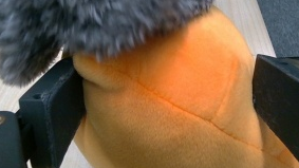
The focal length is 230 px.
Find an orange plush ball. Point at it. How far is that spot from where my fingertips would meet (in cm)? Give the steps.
Where the fingertips would meet: at (170, 57), depth ≈ 11.2 cm
Orange plush ball: at (174, 111), depth ≈ 8.1 cm
Forward = object depth - fingertip depth = 8.1 - 11.2 = -3.1 cm
Right of the fingertips ≈ -0.1 cm
Down from the fingertips ≈ 1.9 cm
Straight-line distance = √(forward² + right² + down²) = √((-3.1)² + (-0.1)² + 1.9²) = 3.6 cm
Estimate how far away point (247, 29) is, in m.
0.235
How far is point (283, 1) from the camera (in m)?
1.106
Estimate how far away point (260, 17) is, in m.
0.242
